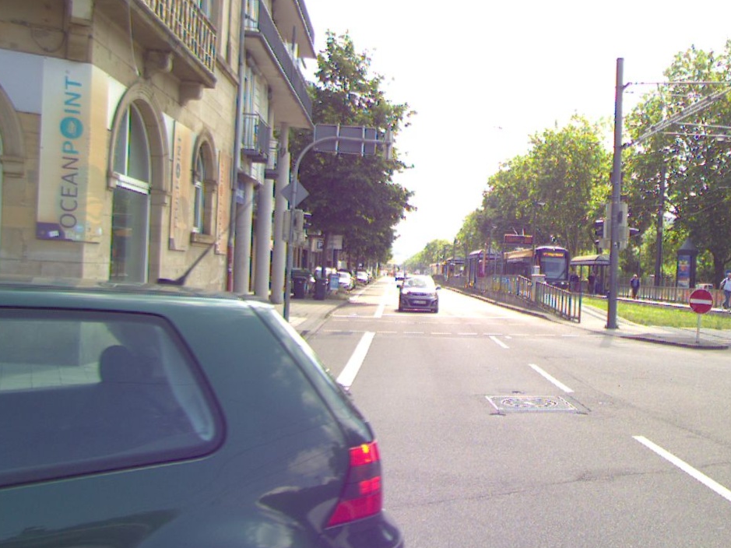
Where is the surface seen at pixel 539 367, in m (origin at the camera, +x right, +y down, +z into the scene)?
(2.84, 1.47, 12.23)

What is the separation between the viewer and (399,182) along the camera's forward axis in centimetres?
4162

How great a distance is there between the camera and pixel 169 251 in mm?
14636

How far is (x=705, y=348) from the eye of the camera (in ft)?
51.4

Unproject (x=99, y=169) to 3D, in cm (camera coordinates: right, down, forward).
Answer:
(-358, -137, 1110)

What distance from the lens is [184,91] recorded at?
569 inches

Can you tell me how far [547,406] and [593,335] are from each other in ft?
32.5

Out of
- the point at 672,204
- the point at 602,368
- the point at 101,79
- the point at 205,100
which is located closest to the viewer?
the point at 101,79

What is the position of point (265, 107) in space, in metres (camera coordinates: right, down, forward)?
(-3.38, -5.60, 27.53)

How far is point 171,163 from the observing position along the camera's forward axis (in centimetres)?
1440

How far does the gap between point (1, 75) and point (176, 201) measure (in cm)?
492

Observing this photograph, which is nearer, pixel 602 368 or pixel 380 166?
pixel 602 368

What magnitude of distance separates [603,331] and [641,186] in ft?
168

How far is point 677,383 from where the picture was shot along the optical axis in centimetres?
1057

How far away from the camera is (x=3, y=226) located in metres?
10.2

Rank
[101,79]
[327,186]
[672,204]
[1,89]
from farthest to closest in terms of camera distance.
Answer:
[672,204]
[327,186]
[101,79]
[1,89]

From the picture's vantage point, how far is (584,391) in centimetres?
991

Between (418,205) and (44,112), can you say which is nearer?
(44,112)

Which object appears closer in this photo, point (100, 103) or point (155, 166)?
point (100, 103)

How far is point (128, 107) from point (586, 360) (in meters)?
8.62

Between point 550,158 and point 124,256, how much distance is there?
6659 centimetres

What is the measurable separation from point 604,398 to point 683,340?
29.5 feet

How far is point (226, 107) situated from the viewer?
18.6 meters
